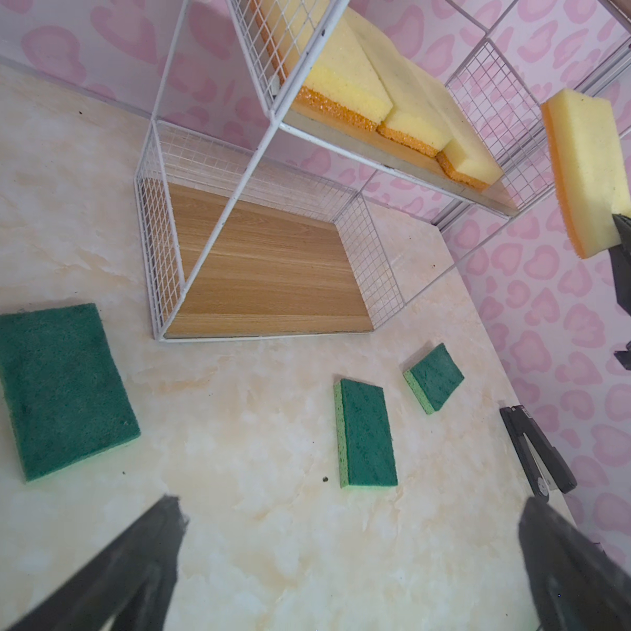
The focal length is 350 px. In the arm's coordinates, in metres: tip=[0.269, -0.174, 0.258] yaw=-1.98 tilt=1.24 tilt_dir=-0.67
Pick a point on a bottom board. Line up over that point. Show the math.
Bottom board: at (274, 283)
Where the gripper would land: (128, 586)
Gap right in the image ≈ 0.064 m
Gap up in the image ≈ 0.295 m
Image right, in the arm's axes = (cos(yaw), sin(yaw)) = (cos(-1.98), sin(-1.98)) = (-0.398, -0.917)
Image up, in the arm's axes = (-sin(yaw), cos(yaw)) = (0.917, -0.398)
Move = gap right × image right + gap up × image up = 0.064 × (-0.398, -0.917) + 0.295 × (0.917, -0.398) = (0.245, -0.176) m
Goal = tip + move = (0.269, -0.174) + (0.245, -0.176) = (0.514, -0.350) m
Distance to move = √(0.245² + (-0.176)²) = 0.302 m
Lined up before the move (within 0.02 m)? 0.302 ≥ 0.02, so no
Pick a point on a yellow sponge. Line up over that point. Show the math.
Yellow sponge: at (590, 174)
Where the gripper would land: (128, 586)
Gap right in the image ≈ 0.165 m
Gap up in the image ≈ 0.216 m
Image right, in the arm's axes = (cos(yaw), sin(yaw)) = (cos(-1.98), sin(-1.98)) = (-0.398, -0.917)
Image up, in the arm's axes = (-sin(yaw), cos(yaw)) = (0.917, -0.398)
Move = gap right × image right + gap up × image up = 0.165 × (-0.398, -0.917) + 0.216 × (0.917, -0.398) = (0.132, -0.237) m
Goal = tip + move = (0.269, -0.174) + (0.132, -0.237) = (0.401, -0.411) m
Distance to move = √(0.132² + (-0.237)²) = 0.271 m
Lined up before the move (within 0.02 m)? 0.271 ≥ 0.02, so no
